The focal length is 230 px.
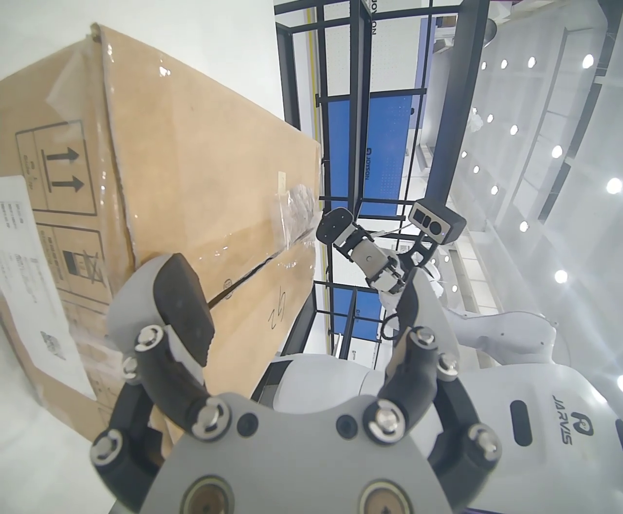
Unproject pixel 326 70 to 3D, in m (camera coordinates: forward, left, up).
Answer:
(2.362, -0.308, 1.996)

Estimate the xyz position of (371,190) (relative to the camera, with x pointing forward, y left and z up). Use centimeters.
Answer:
(298.5, -95.4, 91.7)

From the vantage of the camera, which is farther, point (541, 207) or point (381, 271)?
point (541, 207)

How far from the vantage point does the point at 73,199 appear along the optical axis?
0.085 metres

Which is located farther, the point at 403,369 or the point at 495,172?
the point at 495,172

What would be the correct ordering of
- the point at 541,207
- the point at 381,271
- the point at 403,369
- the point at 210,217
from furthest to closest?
the point at 541,207
the point at 381,271
the point at 210,217
the point at 403,369

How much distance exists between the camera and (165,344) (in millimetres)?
72

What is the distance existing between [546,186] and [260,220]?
5.659 meters

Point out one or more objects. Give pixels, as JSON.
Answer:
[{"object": "printed label", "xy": [29, 273]}]

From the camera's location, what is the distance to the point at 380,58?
2.213 m

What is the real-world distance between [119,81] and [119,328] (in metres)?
0.084

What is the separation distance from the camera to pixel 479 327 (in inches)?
21.34

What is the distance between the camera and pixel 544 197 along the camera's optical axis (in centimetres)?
372.9

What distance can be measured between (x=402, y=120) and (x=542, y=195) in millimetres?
3429

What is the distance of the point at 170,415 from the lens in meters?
0.062

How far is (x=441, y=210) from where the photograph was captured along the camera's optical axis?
298 millimetres

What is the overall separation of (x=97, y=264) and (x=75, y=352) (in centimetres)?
6.9

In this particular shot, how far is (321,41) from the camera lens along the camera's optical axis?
220.1 centimetres
